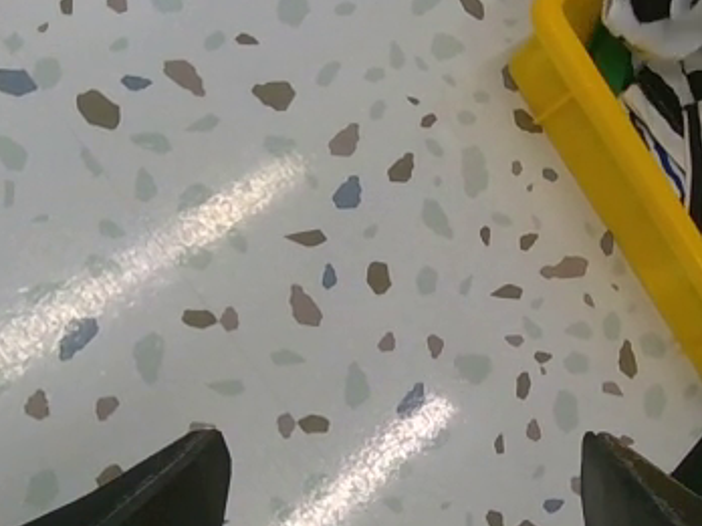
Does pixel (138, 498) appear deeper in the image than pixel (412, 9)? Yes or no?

no

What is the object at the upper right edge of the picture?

It is a yellow plastic tray with striped cloth inside.

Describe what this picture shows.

A yellow tray holding black and white striped cloth sits on a pale speckled surface, with dark gripper fingers at the bottom of the view.

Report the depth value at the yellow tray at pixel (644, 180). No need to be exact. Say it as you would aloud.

thirty-six centimetres

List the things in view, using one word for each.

tray, cloth, surface, gripper

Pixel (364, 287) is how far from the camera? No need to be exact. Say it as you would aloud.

thirty-seven centimetres

